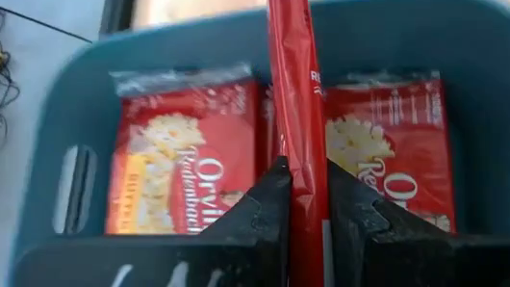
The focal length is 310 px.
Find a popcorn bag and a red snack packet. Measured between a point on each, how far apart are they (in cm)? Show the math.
Popcorn bag: at (184, 163), depth ≈ 19.7 cm
Red snack packet: at (294, 70), depth ≈ 9.6 cm
Offset across the image ≈ 7.8 cm
Depth offset = 19.7 - 9.6 = 10.1 cm
Total distance = sqrt(offset across the image^2 + depth offset^2) = sqrt(7.8^2 + 10.1^2) = 12.8 cm
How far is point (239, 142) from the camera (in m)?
0.194
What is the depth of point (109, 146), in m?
0.227
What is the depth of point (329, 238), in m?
0.080
